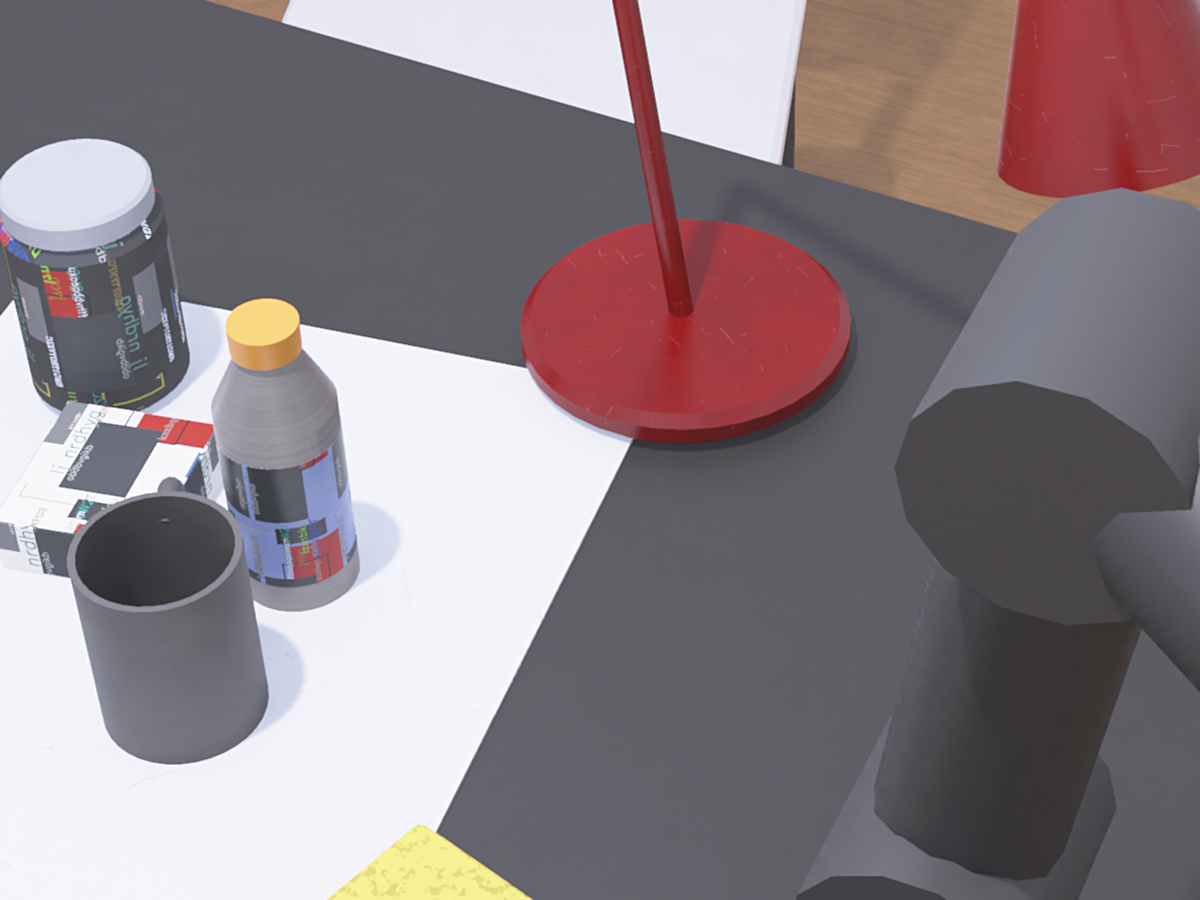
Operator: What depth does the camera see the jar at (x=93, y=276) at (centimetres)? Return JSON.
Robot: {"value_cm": 122}
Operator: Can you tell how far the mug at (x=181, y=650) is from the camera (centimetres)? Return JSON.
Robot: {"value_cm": 107}
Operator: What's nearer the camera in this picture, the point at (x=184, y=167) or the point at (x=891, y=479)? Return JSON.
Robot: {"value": "point at (x=891, y=479)"}
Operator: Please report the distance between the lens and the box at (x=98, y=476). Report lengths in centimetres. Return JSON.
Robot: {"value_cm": 120}
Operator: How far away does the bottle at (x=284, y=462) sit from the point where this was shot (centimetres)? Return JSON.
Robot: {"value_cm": 112}
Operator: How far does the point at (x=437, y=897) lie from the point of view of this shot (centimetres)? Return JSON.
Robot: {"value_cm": 101}
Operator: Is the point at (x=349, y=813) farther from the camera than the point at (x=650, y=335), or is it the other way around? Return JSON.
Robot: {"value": "point at (x=650, y=335)"}
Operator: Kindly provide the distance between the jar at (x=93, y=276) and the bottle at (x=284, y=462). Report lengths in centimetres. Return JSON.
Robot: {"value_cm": 16}
